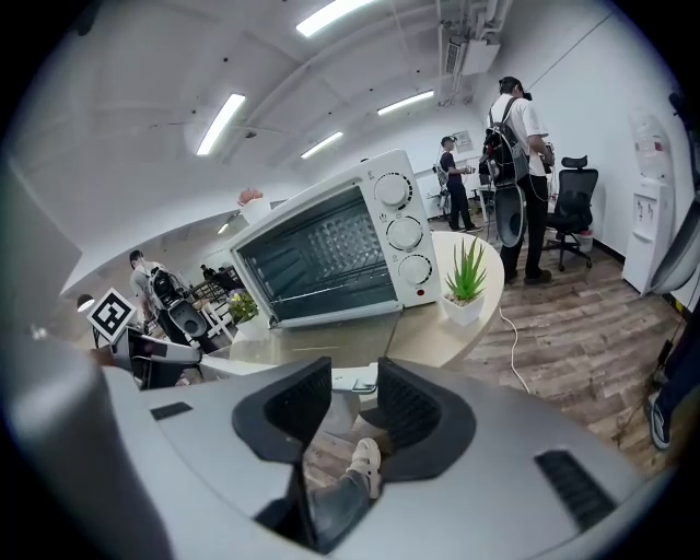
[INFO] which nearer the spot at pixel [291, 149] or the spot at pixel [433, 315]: spot at pixel [433, 315]
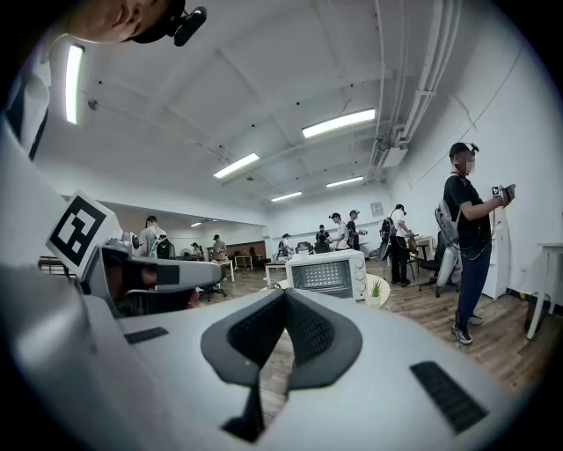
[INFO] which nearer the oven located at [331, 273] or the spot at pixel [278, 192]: oven located at [331, 273]
